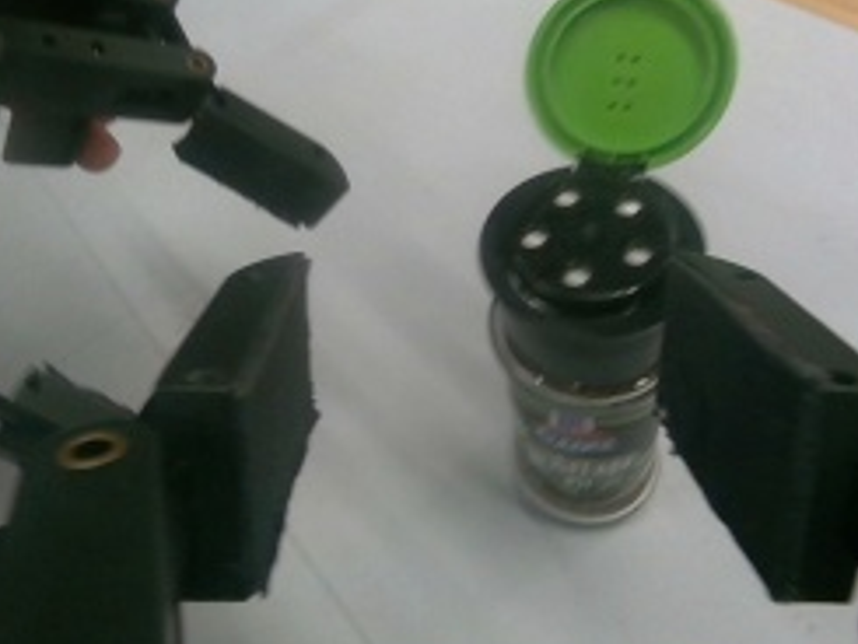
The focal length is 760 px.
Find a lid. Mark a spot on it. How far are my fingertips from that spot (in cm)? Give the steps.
Where the fingertips would meet: at (479, 313), depth ~ 11.2 cm
Lid: at (635, 36), depth ~ 15.3 cm
Ahead = object depth - fingertip depth = 15.3 - 11.2 = 4.1 cm
Right of the fingertips ~ 3.5 cm
Down from the fingertips ~ -5.3 cm
Straight-line distance = sqrt(ahead**2 + right**2 + down**2) = sqrt(4.1**2 + 3.5**2 + (-5.3)**2) = 7.6 cm
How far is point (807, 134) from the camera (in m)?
0.283
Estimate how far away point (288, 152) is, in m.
0.196
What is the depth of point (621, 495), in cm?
19.8
